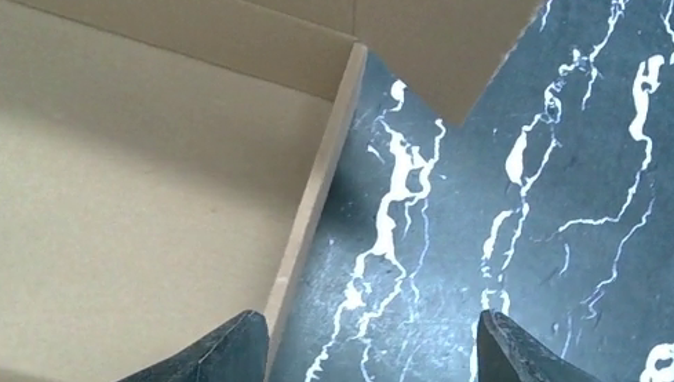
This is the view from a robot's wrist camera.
**Could you tell me how far apart the point at (583, 326) and the point at (642, 243) really are?**
Approx. 0.055 meters

**I want the one farther from the camera, the point at (31, 272) or the point at (663, 57).**
The point at (663, 57)

**What's the range from the camera to the point at (583, 326)?**
Approx. 0.276 meters

**For this photo, is the point at (79, 299) or the point at (501, 359) closer to the camera?**
The point at (501, 359)

**depth from camera for the point at (642, 243)**
Approx. 0.289 meters

**From the camera, how far is the point at (159, 31)?**
Approx. 0.293 meters

